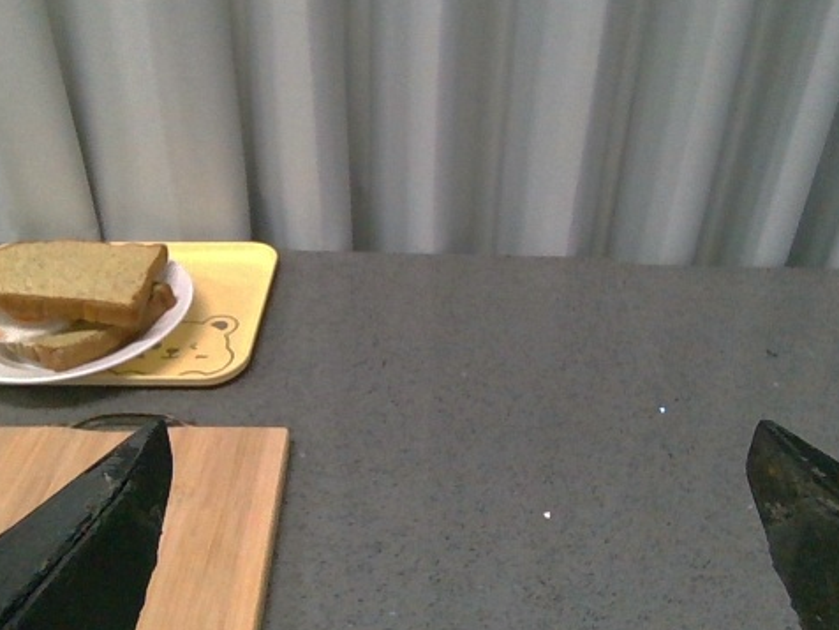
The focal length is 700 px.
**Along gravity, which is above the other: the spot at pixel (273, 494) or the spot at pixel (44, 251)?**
spot at pixel (44, 251)

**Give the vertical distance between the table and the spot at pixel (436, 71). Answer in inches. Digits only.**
7.5

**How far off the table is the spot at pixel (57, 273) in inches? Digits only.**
2.7

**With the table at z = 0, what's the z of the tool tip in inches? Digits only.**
11.0

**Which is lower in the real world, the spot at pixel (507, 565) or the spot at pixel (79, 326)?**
spot at pixel (507, 565)

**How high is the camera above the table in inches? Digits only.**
13.7

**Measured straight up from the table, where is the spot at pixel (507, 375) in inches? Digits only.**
0.0

